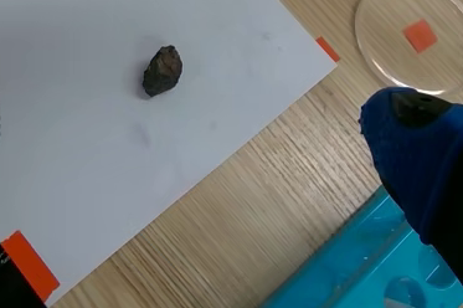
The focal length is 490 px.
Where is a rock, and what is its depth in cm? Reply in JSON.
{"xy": [163, 72], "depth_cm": 26.6}
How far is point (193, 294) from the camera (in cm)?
25.1
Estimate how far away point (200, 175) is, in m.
0.272
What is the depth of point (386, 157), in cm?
10.4
